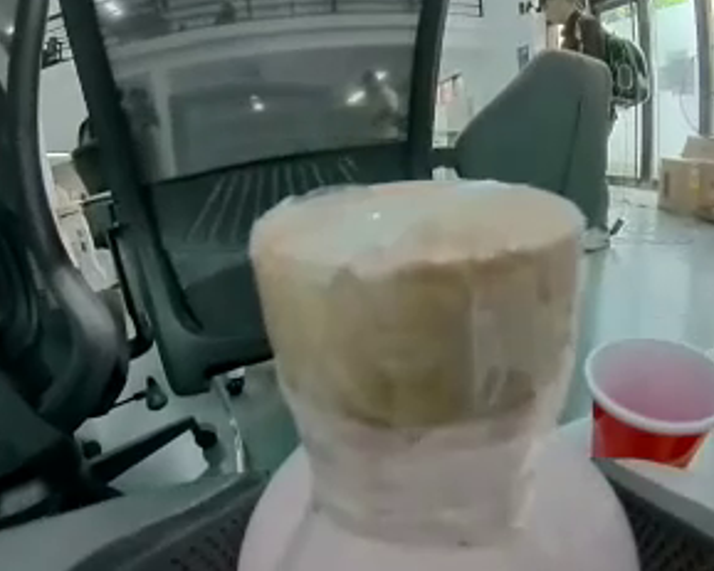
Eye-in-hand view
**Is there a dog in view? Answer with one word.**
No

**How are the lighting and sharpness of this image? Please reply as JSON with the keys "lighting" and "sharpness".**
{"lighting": "bright indoor light", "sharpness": "soft and somewhat blurry"}

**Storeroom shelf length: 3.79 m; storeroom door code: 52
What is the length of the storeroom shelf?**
3.79 m

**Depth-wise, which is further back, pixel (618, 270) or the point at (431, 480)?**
pixel (618, 270)

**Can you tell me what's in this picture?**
A bulky tan and whitish object that looks wrapped in clear plastic or tape fills the foreground, with a red cup to its right and office chairs in a bright room behind it.

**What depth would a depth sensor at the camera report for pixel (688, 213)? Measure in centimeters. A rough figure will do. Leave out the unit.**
251

